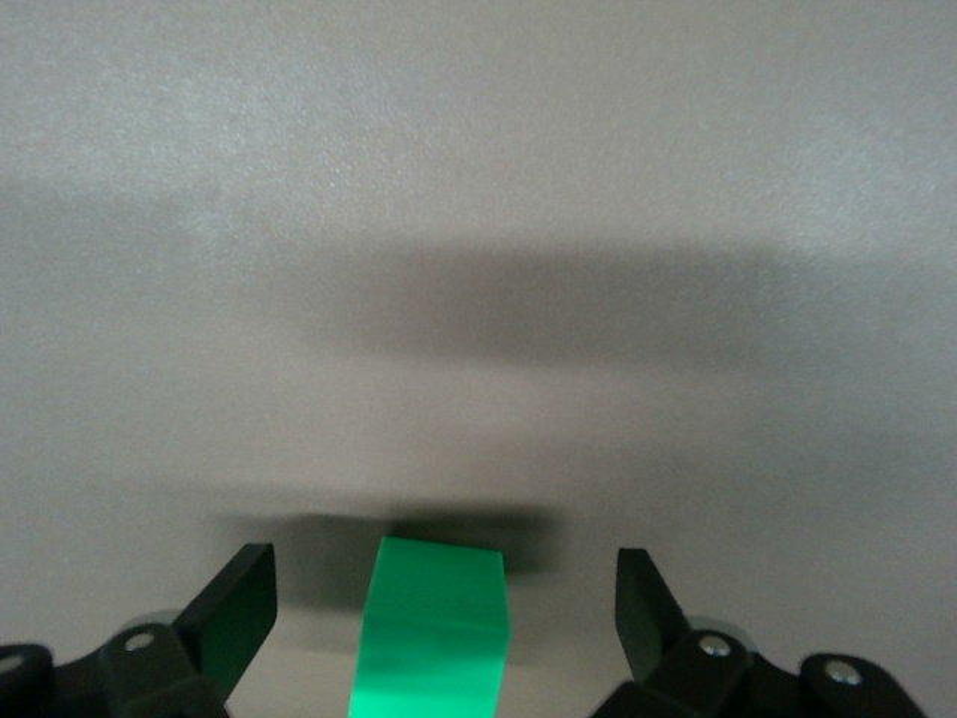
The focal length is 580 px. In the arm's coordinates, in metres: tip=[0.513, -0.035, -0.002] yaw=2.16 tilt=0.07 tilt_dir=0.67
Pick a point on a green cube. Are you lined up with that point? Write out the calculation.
Green cube: at (432, 628)
Going straight down, the gripper lands at: (446, 584)
Gap right in the image ≈ 0.000 m
Gap up in the image ≈ 0.009 m (as if seen from straight overhead; perspective puts the point's pixel below the landing spot)
Image right, in the arm's axes = (cos(yaw), sin(yaw)) = (cos(2.16), sin(2.16)) = (-0.556, 0.831)
Image up, in the arm's axes = (-sin(yaw), cos(yaw)) = (-0.831, -0.556)
Move = gap right × image right + gap up × image up = 0.000 × (-0.556, 0.831) + 0.009 × (-0.831, -0.556) = (-0.007, -0.005) m
New position = tip + move = (0.513, -0.035) + (-0.007, -0.005) = (0.506, -0.040) m
Distance to move = √((-0.007)² + (-0.005)²) = 0.009 m
Lined up (within 0.02 m)? 0.009 < 0.02, so yes
